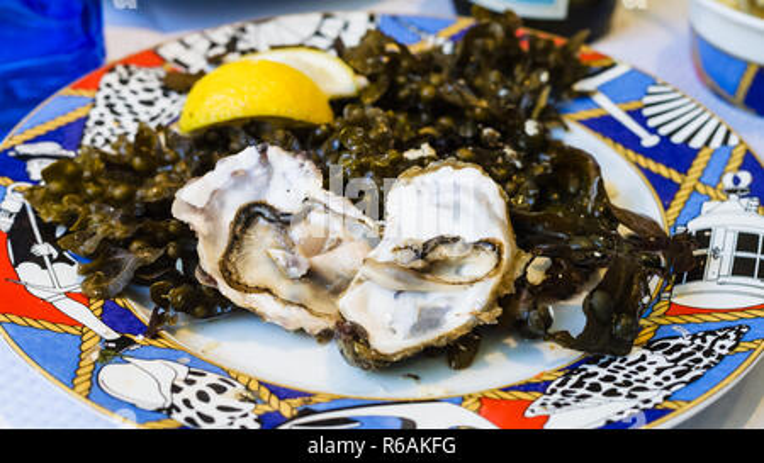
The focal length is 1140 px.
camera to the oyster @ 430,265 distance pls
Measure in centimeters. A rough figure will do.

Approx. 43 cm

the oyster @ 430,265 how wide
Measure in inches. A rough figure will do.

Approx. 2 in

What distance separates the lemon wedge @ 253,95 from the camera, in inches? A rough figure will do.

Approx. 20 in

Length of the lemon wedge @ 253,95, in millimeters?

Approx. 62 mm

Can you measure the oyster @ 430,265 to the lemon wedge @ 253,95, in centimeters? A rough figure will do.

Approx. 13 cm

